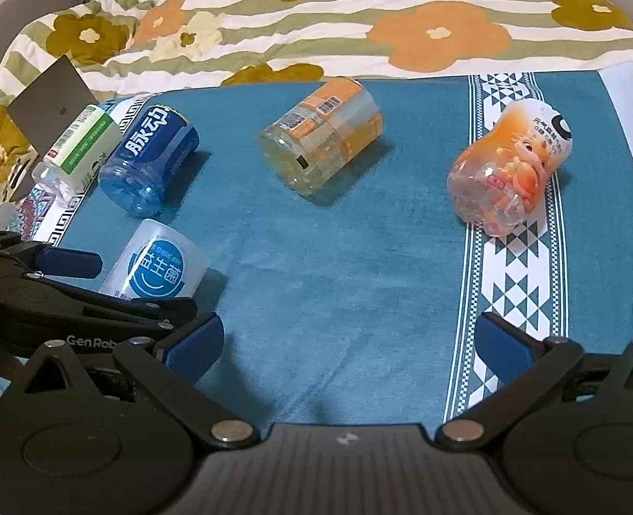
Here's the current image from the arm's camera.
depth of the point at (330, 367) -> roughly 23.1 centimeters
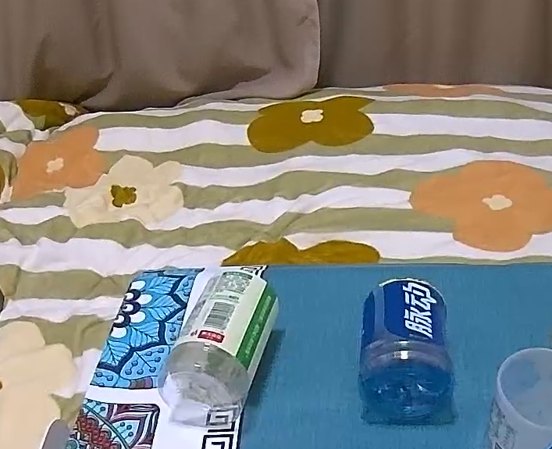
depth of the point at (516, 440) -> roughly 29.2 centimeters
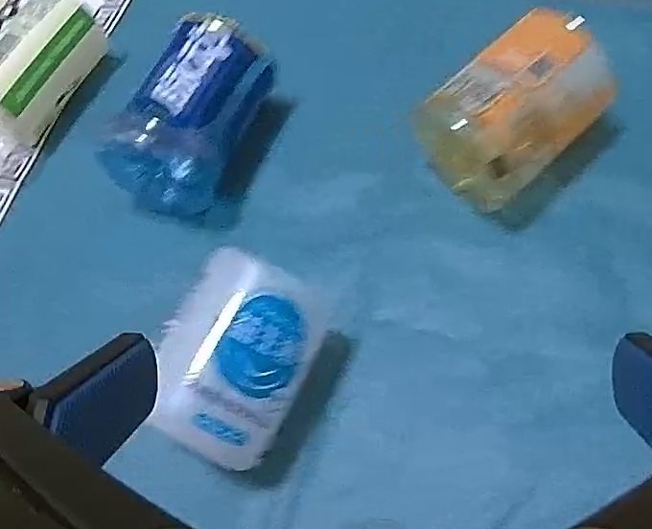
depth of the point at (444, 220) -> roughly 32.8 centimeters
